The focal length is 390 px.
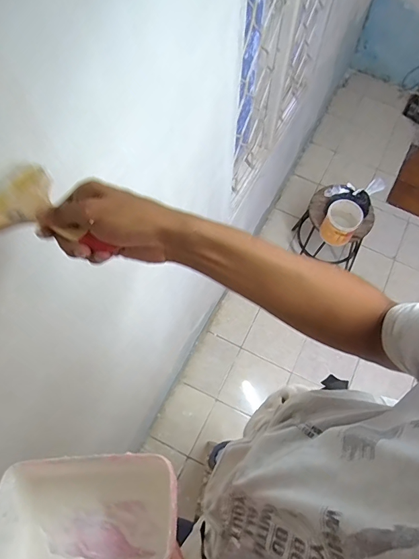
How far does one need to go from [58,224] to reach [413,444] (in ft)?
1.109

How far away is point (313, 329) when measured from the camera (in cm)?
42.3

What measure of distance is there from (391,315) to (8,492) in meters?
0.451

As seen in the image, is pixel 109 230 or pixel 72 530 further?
pixel 72 530

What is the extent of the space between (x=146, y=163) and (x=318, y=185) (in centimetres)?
176.7

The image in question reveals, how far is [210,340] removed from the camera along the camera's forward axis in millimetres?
2156

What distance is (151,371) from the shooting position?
1409 mm

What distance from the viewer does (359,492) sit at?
279mm

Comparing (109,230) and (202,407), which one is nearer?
(109,230)

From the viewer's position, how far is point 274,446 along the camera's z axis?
449mm

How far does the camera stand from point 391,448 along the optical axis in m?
0.280

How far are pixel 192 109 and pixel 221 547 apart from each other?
38.30 inches

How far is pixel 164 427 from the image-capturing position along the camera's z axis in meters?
1.961

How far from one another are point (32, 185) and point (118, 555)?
41.2 centimetres

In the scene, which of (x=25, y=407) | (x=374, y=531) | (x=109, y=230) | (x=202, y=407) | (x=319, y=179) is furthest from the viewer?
(x=319, y=179)

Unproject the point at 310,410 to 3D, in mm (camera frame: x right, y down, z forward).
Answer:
(123, 159, 475)

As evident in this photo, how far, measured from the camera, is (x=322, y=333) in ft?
1.390

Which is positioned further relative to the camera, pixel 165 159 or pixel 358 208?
pixel 358 208

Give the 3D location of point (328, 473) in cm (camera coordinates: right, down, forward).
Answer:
(10.2, 16.5, 33.2)

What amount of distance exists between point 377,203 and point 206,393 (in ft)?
5.137

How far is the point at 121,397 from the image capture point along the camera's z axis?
1.243m

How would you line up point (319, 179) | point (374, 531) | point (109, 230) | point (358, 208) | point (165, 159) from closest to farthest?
point (374, 531) → point (109, 230) → point (165, 159) → point (358, 208) → point (319, 179)

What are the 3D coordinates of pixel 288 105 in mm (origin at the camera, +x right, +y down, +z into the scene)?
(348, -765, 1728)
